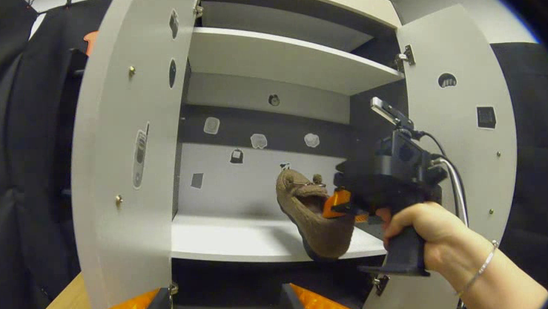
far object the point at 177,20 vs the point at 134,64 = point at 177,20
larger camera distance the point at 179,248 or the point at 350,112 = point at 350,112
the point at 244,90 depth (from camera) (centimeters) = 62
